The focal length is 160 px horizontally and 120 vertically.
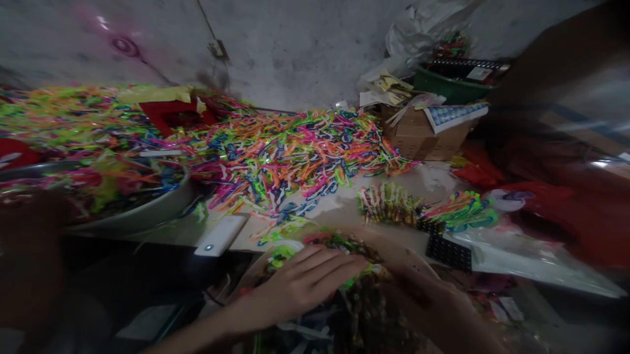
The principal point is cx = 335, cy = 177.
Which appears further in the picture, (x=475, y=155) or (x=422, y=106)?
(x=475, y=155)

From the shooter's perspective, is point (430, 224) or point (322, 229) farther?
point (430, 224)

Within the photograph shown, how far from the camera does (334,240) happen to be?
1.202ft

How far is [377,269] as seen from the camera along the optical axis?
17.6cm

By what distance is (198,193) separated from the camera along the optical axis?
24.31 inches

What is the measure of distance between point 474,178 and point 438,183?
0.512 ft

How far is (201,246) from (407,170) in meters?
0.890

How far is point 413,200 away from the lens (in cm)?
63.5

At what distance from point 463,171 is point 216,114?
153.5 centimetres

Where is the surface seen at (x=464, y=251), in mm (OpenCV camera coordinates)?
(391, 300, 471)

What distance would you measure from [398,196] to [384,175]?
239 mm

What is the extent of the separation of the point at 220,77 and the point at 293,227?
1.428 meters

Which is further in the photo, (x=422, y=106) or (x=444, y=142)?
(x=444, y=142)

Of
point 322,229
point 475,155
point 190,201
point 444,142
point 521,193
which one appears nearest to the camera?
point 322,229

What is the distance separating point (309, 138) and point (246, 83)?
87.5 cm

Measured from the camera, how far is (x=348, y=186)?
0.703m

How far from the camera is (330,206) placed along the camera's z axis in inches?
23.25

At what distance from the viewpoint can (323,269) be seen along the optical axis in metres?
0.165

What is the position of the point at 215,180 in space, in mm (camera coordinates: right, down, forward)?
(-509, 19, 653)

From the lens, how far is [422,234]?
50.9cm

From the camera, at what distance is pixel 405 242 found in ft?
1.594

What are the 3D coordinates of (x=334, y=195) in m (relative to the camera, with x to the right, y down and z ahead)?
(-0.007, 0.102, 0.640)

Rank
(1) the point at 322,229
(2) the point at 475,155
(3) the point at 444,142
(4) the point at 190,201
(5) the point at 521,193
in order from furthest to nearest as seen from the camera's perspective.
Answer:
(2) the point at 475,155 → (3) the point at 444,142 → (4) the point at 190,201 → (5) the point at 521,193 → (1) the point at 322,229
